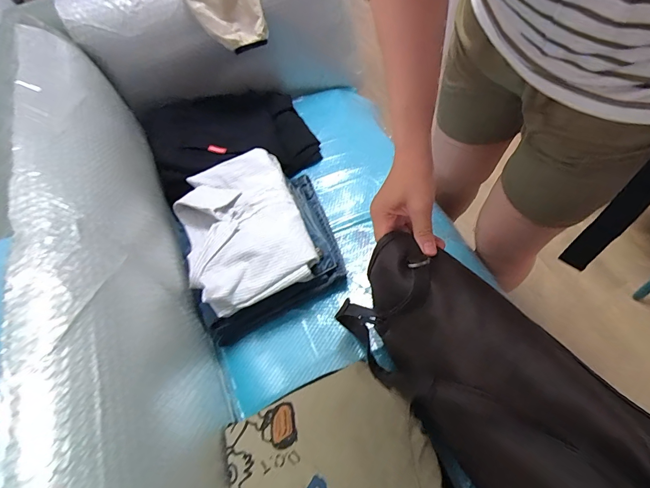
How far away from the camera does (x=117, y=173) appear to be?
1.808 ft

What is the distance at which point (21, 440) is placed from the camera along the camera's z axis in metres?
0.281

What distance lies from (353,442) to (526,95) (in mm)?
492

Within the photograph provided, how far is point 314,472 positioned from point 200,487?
0.133 metres

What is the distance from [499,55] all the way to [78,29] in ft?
2.225

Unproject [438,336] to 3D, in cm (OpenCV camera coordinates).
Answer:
(11.4, 9.3, 35.3)

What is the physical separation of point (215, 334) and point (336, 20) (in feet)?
2.217

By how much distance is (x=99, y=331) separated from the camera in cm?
35.3

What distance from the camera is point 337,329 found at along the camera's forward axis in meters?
0.593

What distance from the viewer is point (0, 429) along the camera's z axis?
0.923 feet

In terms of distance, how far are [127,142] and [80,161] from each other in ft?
0.525

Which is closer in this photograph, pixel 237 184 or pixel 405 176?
pixel 405 176

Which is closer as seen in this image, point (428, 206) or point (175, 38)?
point (428, 206)

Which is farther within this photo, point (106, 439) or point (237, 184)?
point (237, 184)

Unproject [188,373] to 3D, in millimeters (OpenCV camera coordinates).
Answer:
(-188, 182, 532)

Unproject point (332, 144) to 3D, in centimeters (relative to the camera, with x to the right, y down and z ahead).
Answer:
(2.1, -21.9, 81.0)

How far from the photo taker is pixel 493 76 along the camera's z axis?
0.473 meters

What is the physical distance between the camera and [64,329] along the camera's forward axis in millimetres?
337

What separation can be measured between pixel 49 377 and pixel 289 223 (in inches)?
13.90

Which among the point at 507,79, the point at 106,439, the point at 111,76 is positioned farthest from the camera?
the point at 111,76

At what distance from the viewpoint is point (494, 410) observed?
1.030 feet

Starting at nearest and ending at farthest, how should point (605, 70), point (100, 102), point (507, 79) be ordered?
point (605, 70) → point (507, 79) → point (100, 102)

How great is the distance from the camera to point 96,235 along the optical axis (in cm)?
42.3
